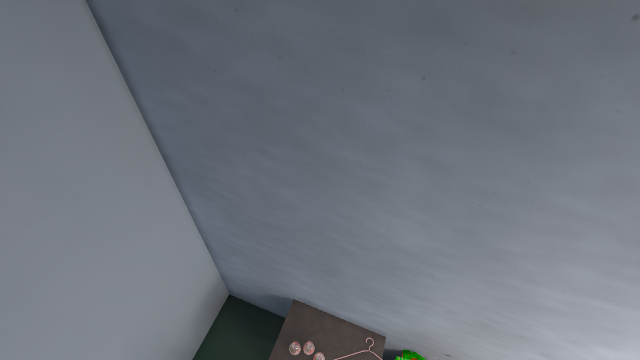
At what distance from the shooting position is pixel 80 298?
39.62 inches

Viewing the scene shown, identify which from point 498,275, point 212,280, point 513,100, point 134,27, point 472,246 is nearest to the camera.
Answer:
point 513,100

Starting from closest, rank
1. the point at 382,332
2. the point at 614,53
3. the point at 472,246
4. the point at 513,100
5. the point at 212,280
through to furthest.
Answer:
the point at 614,53 < the point at 513,100 < the point at 472,246 < the point at 382,332 < the point at 212,280

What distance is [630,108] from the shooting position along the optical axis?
0.489 m

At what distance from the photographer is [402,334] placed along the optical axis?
167.1cm

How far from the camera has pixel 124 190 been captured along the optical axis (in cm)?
103.8

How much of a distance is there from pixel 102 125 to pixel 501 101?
41.23 inches

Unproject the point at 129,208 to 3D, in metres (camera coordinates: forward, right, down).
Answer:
(1.088, -0.707, 0.106)

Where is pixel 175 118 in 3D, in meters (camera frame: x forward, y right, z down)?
(0.950, -0.469, -0.199)

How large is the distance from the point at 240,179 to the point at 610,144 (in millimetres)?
991

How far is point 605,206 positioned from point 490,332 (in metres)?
0.877

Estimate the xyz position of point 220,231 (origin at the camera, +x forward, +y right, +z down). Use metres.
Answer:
(1.514, -0.514, 0.266)

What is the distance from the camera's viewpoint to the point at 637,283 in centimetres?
76.4

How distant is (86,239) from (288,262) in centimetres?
83.8

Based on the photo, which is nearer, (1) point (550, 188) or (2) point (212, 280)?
(1) point (550, 188)

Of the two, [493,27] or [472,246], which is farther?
[472,246]

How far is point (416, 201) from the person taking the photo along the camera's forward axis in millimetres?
834

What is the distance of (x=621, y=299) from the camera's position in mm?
829

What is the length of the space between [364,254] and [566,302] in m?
0.653

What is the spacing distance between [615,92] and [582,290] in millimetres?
666

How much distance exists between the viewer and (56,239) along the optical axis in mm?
856

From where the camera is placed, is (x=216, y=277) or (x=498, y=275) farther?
(x=216, y=277)

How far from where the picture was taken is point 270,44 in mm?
637
